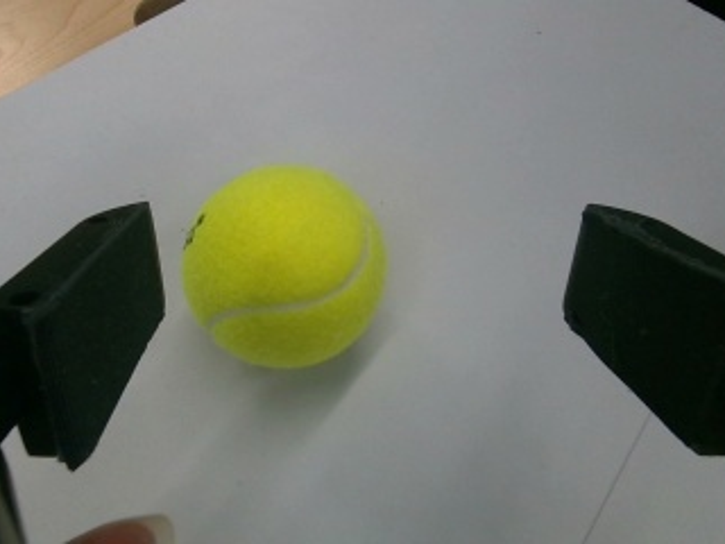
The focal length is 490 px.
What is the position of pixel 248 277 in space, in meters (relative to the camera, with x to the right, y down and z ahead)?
(-0.031, 0.002, 0.133)

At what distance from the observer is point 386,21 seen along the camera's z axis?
28.0 cm

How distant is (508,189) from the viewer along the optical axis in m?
0.239

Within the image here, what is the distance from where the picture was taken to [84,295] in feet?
0.231

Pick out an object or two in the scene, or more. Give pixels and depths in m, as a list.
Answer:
- ball (286, 266): 0.132 m

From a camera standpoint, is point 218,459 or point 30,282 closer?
point 30,282

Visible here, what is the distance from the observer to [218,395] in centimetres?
17.1

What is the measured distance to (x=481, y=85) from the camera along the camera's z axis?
10.61 inches

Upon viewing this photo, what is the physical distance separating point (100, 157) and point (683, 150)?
295 mm

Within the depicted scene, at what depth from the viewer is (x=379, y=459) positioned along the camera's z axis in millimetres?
171

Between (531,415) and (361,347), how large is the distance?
0.069m

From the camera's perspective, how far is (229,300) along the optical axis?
0.136 metres

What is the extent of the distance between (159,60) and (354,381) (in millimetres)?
185

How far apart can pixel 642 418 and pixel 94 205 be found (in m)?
0.236

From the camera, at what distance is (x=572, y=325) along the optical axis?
99mm

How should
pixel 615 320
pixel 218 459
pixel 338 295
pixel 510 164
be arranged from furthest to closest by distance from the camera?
pixel 510 164
pixel 218 459
pixel 338 295
pixel 615 320

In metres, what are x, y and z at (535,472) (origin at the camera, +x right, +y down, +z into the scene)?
(0.062, 0.072, 0.180)

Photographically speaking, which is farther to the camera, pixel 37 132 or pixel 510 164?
pixel 510 164
